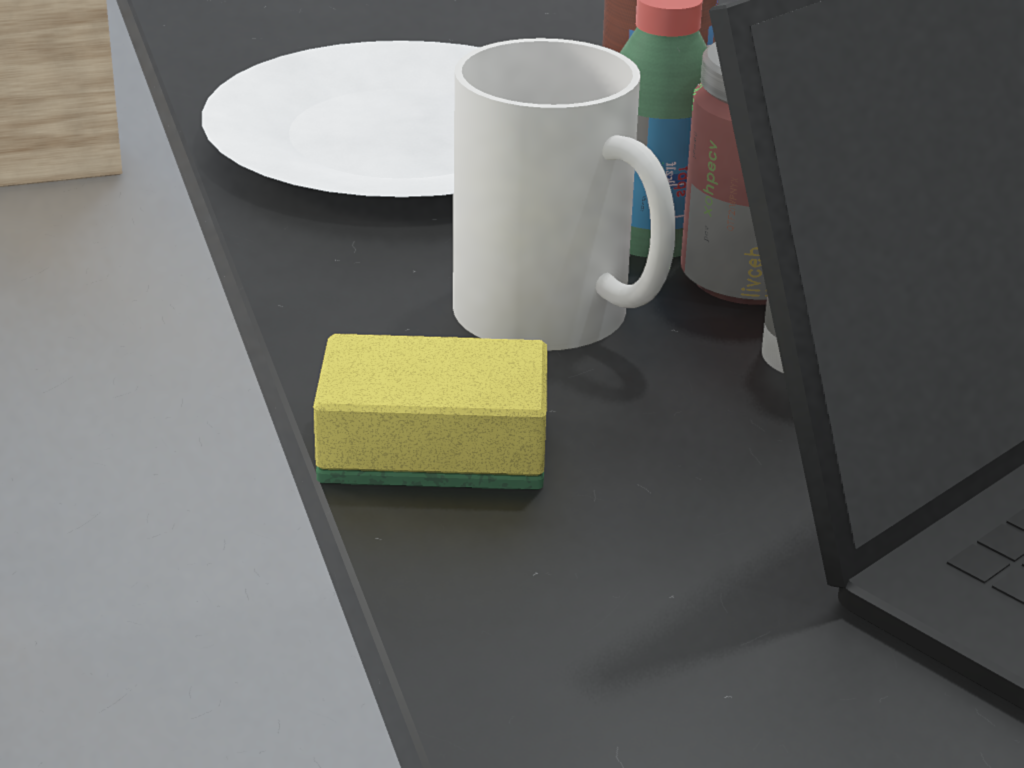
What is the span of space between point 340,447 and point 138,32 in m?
0.527

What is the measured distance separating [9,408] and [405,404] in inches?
76.64

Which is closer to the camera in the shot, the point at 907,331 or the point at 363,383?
the point at 907,331

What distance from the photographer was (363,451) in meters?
0.721

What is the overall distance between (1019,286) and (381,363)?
24.9 centimetres

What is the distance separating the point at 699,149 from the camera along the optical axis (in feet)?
2.749

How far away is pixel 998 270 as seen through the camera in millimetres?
713

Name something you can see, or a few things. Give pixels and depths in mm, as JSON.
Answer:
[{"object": "sponge", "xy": [431, 412], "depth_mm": 711}]

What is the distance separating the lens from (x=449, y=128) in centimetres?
102.0

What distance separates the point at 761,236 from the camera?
0.633 m

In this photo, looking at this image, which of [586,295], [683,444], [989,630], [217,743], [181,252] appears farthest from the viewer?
[181,252]

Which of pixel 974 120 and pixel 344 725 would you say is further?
pixel 344 725

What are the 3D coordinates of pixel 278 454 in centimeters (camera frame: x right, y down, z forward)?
(-30.7, 9.3, 246.7)

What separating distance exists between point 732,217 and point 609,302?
6.8 cm

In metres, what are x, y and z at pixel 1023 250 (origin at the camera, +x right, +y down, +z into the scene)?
(0.197, -0.051, 0.723)

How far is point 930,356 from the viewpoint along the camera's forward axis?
68.8 centimetres

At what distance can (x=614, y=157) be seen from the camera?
78.0 cm

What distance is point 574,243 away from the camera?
798mm
